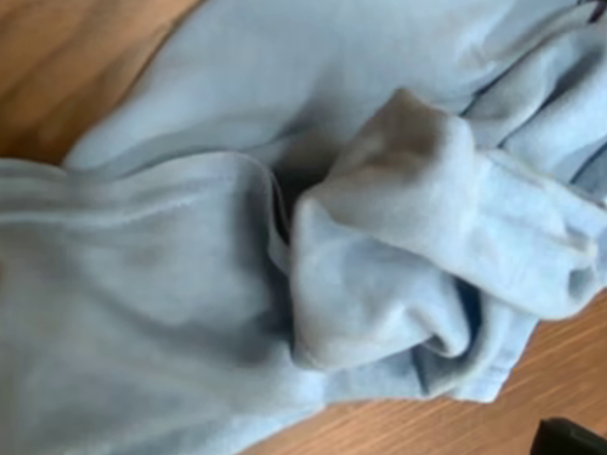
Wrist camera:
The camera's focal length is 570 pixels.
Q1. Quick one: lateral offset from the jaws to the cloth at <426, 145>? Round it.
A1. Roughly 4 centimeters right.

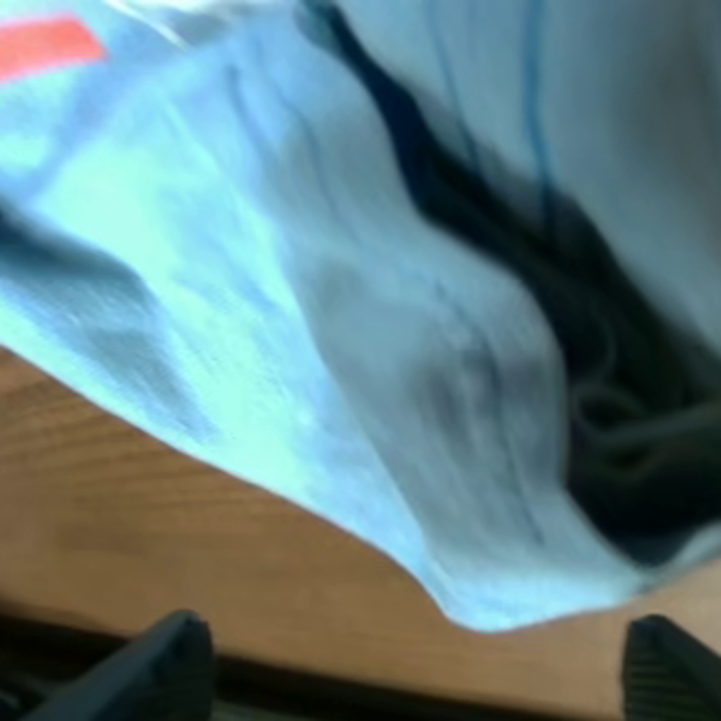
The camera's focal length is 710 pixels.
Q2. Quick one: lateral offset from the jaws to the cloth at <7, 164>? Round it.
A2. Roughly 7 centimeters left.

